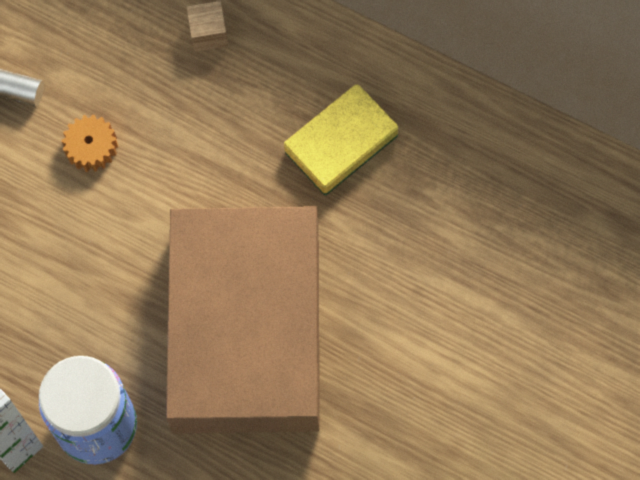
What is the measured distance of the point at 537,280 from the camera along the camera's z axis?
2.014 m

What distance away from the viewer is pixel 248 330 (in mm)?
1945

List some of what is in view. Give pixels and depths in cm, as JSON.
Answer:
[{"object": "block", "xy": [207, 26], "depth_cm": 207.4}, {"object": "jar", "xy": [87, 410], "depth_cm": 186.5}]

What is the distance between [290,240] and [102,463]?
275 millimetres

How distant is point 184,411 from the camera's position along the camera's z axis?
6.307 ft

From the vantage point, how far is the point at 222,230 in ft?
6.488

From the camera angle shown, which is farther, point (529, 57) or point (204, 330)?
point (529, 57)

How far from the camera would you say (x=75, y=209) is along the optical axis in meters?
2.054

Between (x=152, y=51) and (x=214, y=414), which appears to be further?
(x=152, y=51)

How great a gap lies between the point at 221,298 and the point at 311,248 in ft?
0.319

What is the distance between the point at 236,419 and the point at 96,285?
21.2 centimetres

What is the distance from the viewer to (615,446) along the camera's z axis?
195.9 centimetres

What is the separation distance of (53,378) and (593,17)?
2.212ft

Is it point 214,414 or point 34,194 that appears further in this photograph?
point 34,194

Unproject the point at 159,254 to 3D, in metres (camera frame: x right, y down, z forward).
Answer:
(-0.157, 0.014, 2.036)

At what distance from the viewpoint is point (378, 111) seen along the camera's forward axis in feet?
6.722

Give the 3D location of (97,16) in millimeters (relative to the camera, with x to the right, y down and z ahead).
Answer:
(-226, -227, 2119)

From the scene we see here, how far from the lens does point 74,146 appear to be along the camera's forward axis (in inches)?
80.84
